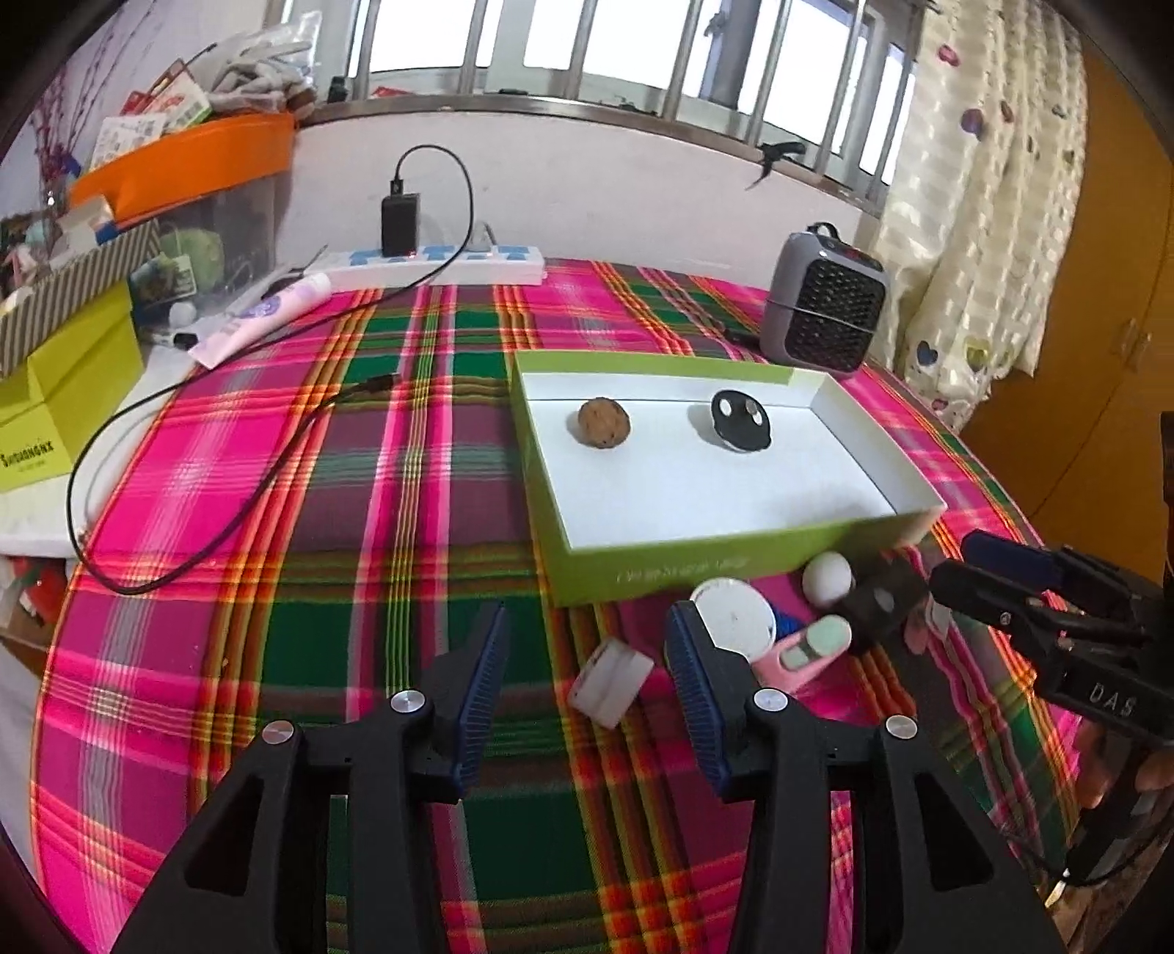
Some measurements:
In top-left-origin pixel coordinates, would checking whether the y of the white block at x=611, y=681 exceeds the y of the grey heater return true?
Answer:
yes
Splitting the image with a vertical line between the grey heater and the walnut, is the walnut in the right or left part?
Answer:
left
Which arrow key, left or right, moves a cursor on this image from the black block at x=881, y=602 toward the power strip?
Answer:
left
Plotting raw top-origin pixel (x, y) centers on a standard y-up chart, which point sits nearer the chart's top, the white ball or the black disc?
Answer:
the white ball
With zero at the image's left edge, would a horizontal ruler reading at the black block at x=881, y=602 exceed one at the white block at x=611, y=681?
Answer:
yes
